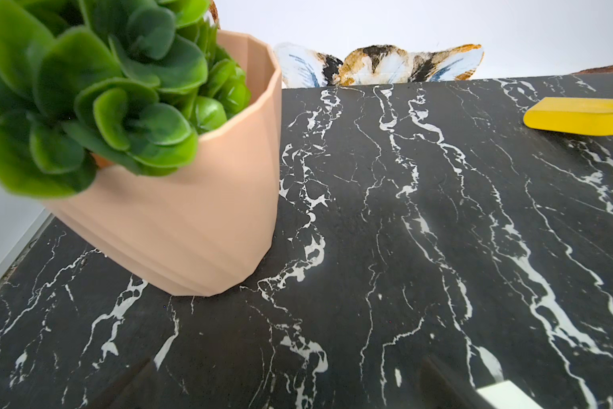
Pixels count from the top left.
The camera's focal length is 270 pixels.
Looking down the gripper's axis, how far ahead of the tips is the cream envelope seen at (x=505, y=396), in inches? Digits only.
0.9
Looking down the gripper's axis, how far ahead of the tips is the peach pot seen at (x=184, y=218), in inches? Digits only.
1.6
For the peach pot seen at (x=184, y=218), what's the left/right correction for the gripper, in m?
0.045 to the left
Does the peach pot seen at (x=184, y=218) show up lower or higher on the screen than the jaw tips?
higher
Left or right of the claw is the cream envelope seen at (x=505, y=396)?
right
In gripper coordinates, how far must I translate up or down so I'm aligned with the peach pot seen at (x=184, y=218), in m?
0.037 up
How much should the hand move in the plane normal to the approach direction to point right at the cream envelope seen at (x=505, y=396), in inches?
4.5 to the right, 2.1 down
